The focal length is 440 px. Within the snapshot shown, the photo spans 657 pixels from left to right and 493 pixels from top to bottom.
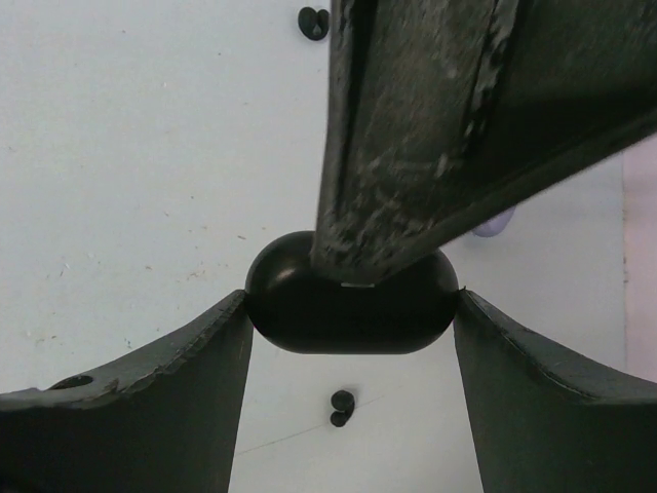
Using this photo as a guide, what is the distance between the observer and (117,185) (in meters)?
0.278

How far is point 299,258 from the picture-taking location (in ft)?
0.421

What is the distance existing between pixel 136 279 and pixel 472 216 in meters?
0.257

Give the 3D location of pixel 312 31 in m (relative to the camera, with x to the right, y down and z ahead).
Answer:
(-0.011, -0.161, 0.331)

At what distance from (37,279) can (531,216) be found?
428mm

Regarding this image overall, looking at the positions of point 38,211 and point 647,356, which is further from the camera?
point 647,356

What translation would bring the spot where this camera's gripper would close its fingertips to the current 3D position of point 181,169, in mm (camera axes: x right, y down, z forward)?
(-105, -68, 146)

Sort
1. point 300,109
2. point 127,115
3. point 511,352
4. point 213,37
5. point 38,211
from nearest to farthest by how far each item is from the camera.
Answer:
point 511,352
point 38,211
point 127,115
point 213,37
point 300,109

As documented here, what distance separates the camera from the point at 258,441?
317mm

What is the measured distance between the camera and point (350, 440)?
35.2cm

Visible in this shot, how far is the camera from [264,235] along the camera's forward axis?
32.0 cm

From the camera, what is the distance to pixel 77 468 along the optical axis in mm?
59

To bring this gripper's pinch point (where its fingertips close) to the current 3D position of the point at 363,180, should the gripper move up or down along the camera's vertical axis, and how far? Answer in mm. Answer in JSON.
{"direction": "up", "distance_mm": 29}

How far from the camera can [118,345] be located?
0.911 feet

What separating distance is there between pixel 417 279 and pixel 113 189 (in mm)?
219

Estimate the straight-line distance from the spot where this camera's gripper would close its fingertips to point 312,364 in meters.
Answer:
0.202

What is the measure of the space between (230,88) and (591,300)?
18.11 inches

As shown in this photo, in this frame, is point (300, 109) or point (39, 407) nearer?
point (39, 407)

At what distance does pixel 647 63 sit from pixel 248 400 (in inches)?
12.11

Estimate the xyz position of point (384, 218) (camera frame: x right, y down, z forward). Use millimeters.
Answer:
(10, -5, 77)

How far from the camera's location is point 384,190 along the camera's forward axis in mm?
75

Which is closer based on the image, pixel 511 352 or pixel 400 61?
pixel 400 61

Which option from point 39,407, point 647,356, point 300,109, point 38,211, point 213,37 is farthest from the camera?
point 647,356

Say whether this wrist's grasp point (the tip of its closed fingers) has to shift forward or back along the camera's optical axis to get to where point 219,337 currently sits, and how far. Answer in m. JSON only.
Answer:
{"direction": "back", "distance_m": 0.043}

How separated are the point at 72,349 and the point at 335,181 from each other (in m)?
0.253

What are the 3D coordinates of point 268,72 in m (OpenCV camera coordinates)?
(-0.043, -0.125, 0.321)

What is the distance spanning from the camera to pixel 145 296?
11.22 inches
